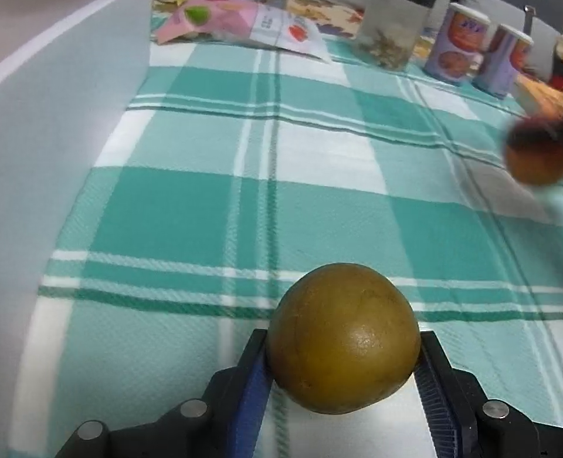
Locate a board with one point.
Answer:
[12,140]

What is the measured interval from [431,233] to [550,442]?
0.583 feet

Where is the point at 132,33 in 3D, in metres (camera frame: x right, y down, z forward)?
(-0.123, -0.152, 0.239)

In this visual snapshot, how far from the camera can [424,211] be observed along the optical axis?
23.4 cm

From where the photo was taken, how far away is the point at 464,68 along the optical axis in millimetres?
435

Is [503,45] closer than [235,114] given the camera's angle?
No

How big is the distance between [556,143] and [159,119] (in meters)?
0.30

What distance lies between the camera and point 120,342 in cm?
14.3

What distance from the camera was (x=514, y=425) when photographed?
0.184ft

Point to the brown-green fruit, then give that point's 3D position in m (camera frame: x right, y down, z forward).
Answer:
(343, 337), at (0.016, 0.028, 0.090)

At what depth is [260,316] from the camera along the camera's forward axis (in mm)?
164

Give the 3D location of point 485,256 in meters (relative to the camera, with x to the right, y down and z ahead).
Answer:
(0.135, 0.017, 0.213)

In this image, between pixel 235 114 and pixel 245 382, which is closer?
pixel 245 382

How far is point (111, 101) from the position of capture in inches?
9.17

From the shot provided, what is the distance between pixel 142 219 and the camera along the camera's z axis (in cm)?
19.3

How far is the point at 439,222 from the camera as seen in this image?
22.9 centimetres

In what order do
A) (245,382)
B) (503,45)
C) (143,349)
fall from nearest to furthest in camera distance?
(245,382) < (143,349) < (503,45)

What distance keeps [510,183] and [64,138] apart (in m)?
0.35

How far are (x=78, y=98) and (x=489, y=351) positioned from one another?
10.53 inches
